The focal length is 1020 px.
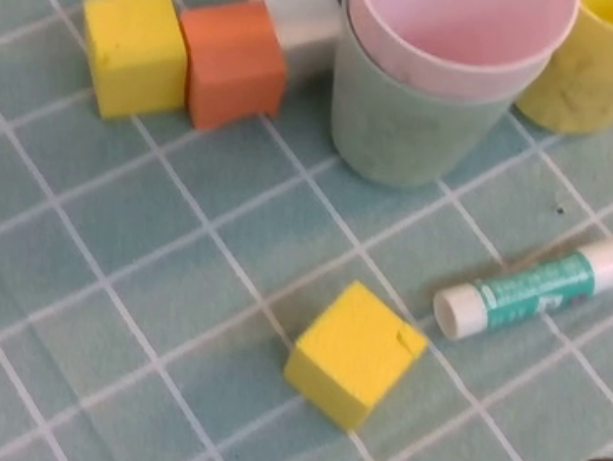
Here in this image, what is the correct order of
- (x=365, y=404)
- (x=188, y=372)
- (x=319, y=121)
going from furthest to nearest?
1. (x=319, y=121)
2. (x=188, y=372)
3. (x=365, y=404)

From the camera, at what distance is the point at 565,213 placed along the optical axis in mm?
444

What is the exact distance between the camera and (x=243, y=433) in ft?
1.240

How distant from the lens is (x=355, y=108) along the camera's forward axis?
39.3 cm

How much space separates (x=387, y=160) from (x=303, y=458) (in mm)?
122

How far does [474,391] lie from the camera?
15.75 inches

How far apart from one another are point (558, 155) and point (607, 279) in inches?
2.67

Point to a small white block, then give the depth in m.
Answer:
[297, 9], 0.434 m

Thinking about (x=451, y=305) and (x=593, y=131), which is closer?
(x=451, y=305)

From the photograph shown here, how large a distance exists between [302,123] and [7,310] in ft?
0.486

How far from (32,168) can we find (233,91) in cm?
8.8

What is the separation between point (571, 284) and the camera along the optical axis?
40.9cm

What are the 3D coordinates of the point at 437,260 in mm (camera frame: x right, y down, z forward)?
(54, 13, 424)

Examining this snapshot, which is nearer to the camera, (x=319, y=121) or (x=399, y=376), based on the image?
(x=399, y=376)

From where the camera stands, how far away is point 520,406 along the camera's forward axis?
40.1cm

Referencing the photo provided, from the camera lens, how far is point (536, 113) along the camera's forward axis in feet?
1.482

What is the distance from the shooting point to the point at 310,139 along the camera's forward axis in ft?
1.445

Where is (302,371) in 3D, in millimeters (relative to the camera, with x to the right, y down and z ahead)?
(-1, 52, 370)
